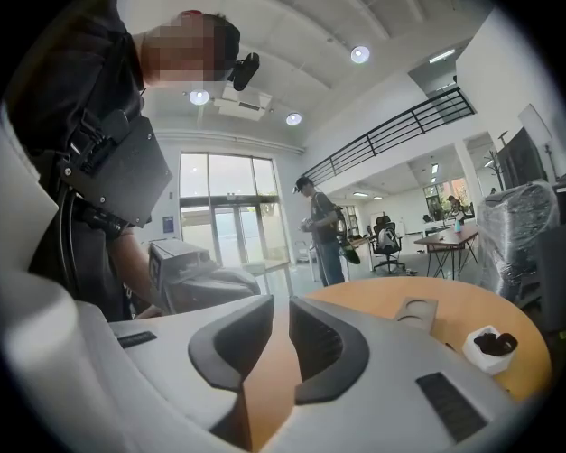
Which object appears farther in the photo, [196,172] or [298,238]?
[298,238]

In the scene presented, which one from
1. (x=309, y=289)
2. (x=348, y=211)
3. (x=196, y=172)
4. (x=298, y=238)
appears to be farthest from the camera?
(x=348, y=211)

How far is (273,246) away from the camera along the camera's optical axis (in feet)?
21.228

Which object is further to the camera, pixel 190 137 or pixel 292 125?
pixel 292 125

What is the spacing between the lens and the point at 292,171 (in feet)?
23.912

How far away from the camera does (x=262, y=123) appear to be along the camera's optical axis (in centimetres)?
595.4

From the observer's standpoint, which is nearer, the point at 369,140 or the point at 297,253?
the point at 369,140

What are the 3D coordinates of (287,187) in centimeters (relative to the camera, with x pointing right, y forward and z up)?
(23.6, 696.2, 205.9)

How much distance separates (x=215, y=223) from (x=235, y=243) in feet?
3.791

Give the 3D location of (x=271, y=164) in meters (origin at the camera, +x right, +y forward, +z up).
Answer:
(-0.642, 7.068, 3.395)

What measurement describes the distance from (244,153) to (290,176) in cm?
267.1

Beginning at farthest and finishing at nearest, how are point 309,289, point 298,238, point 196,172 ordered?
point 298,238 > point 196,172 > point 309,289

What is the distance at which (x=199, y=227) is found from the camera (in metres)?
4.774

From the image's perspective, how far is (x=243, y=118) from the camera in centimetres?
560.1

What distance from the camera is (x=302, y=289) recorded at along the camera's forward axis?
339.2 centimetres

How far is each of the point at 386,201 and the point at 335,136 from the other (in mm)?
6004

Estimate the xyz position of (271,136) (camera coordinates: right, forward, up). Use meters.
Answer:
(-0.614, 6.395, 4.734)

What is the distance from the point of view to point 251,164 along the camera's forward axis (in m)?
6.406

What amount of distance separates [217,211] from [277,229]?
294.5 centimetres

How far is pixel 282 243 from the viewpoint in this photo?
6.738 meters

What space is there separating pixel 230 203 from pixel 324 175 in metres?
4.691

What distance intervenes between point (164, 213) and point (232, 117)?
17.208ft

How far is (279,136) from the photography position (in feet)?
22.034
